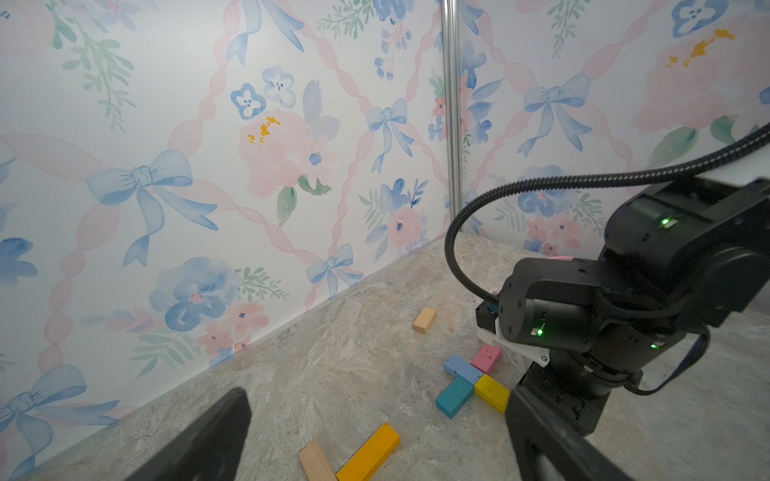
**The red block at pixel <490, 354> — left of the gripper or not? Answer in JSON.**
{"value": false}

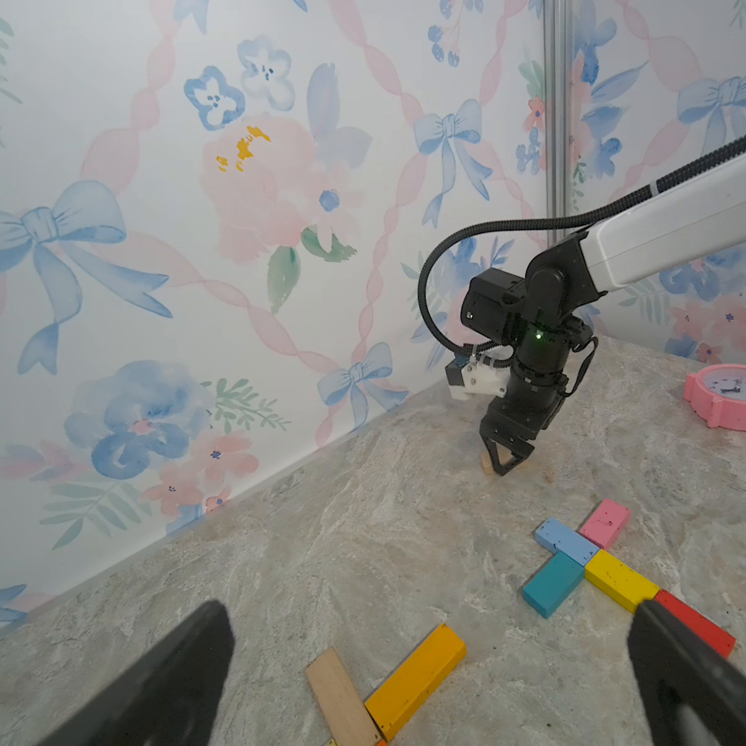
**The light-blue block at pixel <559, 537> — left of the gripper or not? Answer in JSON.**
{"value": false}

